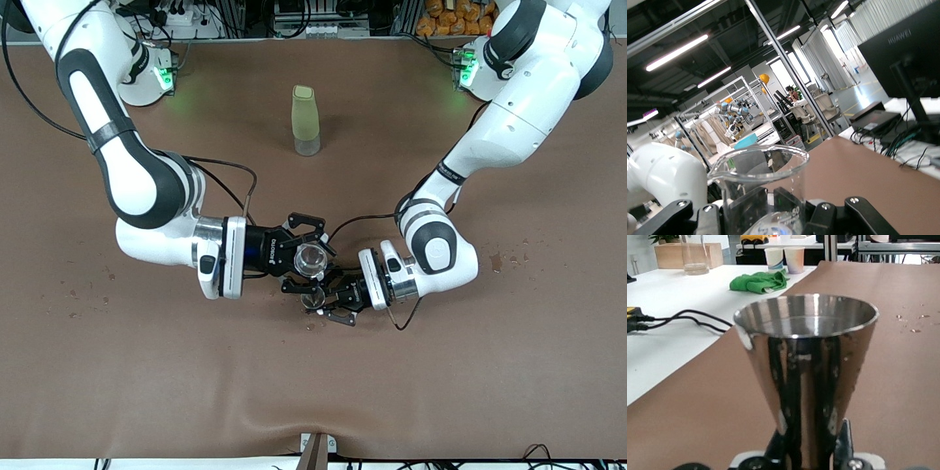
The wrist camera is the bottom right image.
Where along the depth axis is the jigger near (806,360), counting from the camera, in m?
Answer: 0.101 metres.
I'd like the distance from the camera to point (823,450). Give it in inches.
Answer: 4.9 inches.
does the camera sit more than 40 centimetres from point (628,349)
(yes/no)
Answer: Yes.
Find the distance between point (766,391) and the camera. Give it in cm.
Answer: 11.8 centimetres.
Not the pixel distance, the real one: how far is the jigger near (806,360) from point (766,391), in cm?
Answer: 2.3 centimetres.
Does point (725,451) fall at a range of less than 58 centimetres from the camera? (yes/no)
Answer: Yes.
